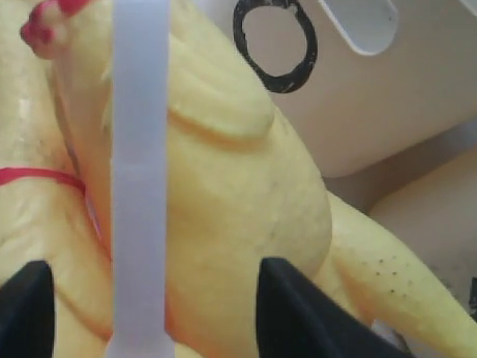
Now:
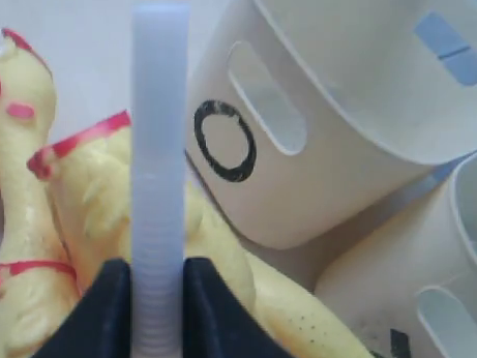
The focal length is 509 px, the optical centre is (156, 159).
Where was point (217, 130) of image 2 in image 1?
[265, 29]
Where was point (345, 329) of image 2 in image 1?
[431, 279]
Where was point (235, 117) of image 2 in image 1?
[292, 8]
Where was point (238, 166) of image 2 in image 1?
[289, 72]
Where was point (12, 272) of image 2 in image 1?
out of view
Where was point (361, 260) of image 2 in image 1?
[436, 195]
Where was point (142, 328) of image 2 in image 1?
moved
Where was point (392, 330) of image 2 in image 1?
[475, 279]
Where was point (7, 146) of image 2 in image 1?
out of view
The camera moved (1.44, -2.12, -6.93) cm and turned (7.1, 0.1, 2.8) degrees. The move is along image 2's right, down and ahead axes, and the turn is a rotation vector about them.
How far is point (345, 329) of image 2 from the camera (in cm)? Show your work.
Match in image 1: (431, 279)
Lens distortion: small
Without the rotation = (431, 279) rotated by (-7.1, -0.1, -2.8) degrees = (447, 333)
Parallax in x = 447 − 345 = 102 px
Pixels from centre = 447 − 156 = 291 px
Depth = (focal length × move right − pixels from centre × move ahead) ÷ parallax = (509 × 1.44 − 291 × (-6.93)) ÷ 102 = (732.96 − (-2016.63)) ÷ 102 = 2749.59 ÷ 102 = 27.0 cm
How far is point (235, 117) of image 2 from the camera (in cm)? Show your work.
Match in image 1: (292, 8)
Lens distortion: small
Without the rotation = (292, 8) rotated by (-7.1, -0.1, -2.8) degrees = (281, 68)
Parallax in y = 68 − 117 = -49 px
Pixels from centre = 68 − 159 = -91 px
Depth = (focal length × move down − pixels from centre × move ahead) ÷ parallax = (509 × (-2.12) − (-91) × (-6.93)) ÷ (-49) = (-1079.08 − 630.63) ÷ (-49) = -1709.71 ÷ (-49) = 34.9 cm
